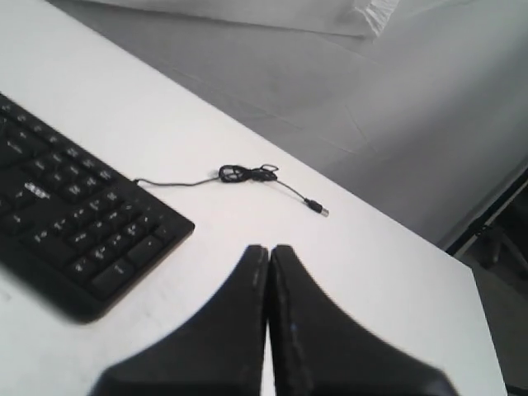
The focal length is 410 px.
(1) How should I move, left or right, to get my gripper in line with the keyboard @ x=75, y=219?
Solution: left
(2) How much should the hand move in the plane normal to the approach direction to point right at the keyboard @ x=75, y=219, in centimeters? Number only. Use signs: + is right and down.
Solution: [-14.2, 6.3]
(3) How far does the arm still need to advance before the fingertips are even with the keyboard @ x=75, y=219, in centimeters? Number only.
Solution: 18.3
